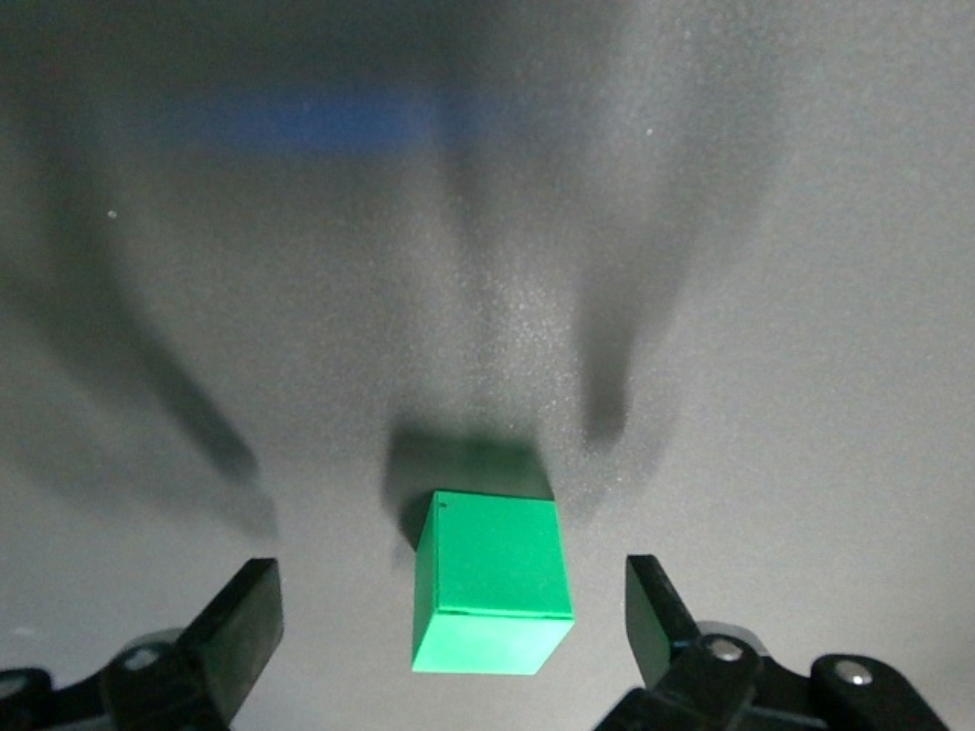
Prompt: what's the side-to-side gap from the fingers to the cube seen at (491, 579)
Measure in centimeters.
Response: right by 1.0 centimeters

Prompt: Is it an upward or downward move in the gripper's image to point at the cube seen at (491, 579)?
Response: up

